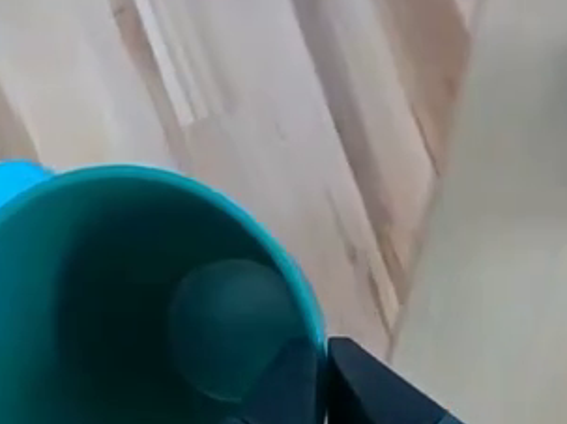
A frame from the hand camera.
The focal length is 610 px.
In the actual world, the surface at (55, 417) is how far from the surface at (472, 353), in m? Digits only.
0.144
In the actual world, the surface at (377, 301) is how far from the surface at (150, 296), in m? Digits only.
0.223
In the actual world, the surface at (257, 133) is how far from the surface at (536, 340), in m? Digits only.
0.212
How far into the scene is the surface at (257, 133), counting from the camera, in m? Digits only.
0.370
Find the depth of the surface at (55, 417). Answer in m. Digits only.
0.122
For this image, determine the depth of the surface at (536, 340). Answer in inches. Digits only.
8.2
